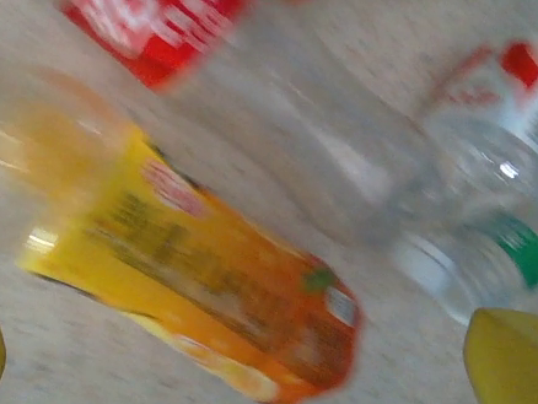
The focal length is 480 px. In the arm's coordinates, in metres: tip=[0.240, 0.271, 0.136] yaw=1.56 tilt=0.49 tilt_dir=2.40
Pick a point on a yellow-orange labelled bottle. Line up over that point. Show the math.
Yellow-orange labelled bottle: at (186, 285)
Spot straight below the gripper: (162, 243)
Offset right in the image ~ 0.007 m
Offset up in the image ~ -0.015 m
Image right, in the arm's axes = (cos(yaw), sin(yaw)) = (cos(1.56), sin(1.56)) = (0.011, 1.000)
Image up, in the arm's axes = (-sin(yaw), cos(yaw)) = (-1.000, 0.011)
Move = offset right * image right + offset up * image up = 0.007 * (0.011, 1.000) + (-0.015) * (-1.000, 0.011) = (0.015, 0.007) m
Goal = tip + move = (0.240, 0.271) + (0.015, 0.007) = (0.255, 0.278) m
Distance to move = sqrt(0.015**2 + 0.007**2) = 0.017 m
Lined up already (within 0.02 m)? 0.017 < 0.02, so yes
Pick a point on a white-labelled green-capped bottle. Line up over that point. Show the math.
White-labelled green-capped bottle: at (518, 139)
Spot straight below the gripper: (162, 243)
Offset right in the image ~ 0.153 m
Offset up in the image ~ 0.029 m
Image right, in the arm's axes = (cos(yaw), sin(yaw)) = (cos(1.56), sin(1.56)) = (0.011, 1.000)
Image up, in the arm's axes = (-sin(yaw), cos(yaw)) = (-1.000, 0.011)
Move = offset right * image right + offset up * image up = 0.153 * (0.011, 1.000) + 0.029 * (-1.000, 0.011) = (-0.027, 0.153) m
Goal = tip + move = (0.240, 0.271) + (-0.027, 0.153) = (0.213, 0.424) m
Distance to move = sqrt((-0.027)**2 + 0.153**2) = 0.155 m
Lined up already (within 0.02 m)? 0.155 >= 0.02, so no
